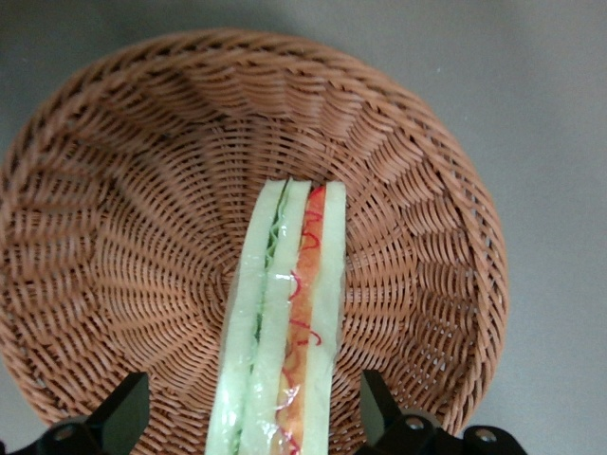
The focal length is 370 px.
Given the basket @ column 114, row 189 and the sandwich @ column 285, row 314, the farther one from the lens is the basket.
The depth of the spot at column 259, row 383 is fifteen centimetres.
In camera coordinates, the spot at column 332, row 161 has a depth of twenty-two centimetres.
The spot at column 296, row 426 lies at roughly fifteen centimetres from the camera.
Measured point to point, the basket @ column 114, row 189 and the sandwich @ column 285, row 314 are fifteen centimetres apart.
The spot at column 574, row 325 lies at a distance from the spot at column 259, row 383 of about twenty-three centimetres.
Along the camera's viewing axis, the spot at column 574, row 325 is twenty-six centimetres out.
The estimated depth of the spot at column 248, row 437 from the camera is fourteen centimetres.
